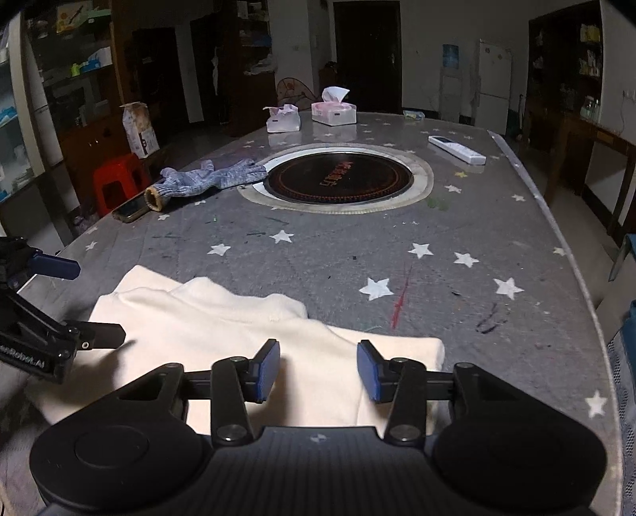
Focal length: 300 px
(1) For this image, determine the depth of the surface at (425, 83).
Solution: About 3.729 metres.
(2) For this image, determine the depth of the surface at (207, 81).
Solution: About 3.654 metres.
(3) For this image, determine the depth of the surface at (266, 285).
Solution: About 0.257 metres.
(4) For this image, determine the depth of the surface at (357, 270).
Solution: About 0.266 metres.
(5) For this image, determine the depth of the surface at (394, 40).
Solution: About 3.430 metres.
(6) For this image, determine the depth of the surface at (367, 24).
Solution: About 3.346 metres.
